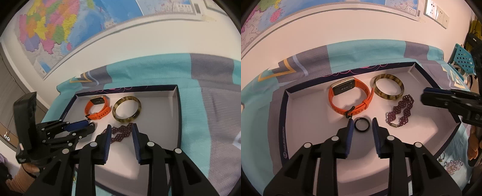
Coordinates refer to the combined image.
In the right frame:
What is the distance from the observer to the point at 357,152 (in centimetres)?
10.7

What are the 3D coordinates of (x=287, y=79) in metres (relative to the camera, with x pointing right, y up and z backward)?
(-0.208, 0.050, -0.193)

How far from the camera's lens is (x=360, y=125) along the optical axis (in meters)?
0.129

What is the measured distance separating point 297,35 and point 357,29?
157 millimetres

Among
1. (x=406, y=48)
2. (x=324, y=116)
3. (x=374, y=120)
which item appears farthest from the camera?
(x=406, y=48)

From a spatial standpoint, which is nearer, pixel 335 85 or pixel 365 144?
pixel 365 144

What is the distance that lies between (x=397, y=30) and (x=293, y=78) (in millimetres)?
344

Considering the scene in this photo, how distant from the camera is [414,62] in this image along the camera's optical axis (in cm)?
19.5

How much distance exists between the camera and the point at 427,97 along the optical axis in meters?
0.102

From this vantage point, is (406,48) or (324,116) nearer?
(324,116)

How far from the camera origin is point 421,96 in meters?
0.108

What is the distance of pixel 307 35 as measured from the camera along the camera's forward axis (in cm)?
15.6

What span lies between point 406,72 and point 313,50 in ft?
0.786

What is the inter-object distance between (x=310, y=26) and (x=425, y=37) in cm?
42.4

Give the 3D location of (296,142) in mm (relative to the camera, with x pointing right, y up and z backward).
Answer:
(-101, -69, -103)

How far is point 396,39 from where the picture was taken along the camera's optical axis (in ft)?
0.821

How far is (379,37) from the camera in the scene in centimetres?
23.1

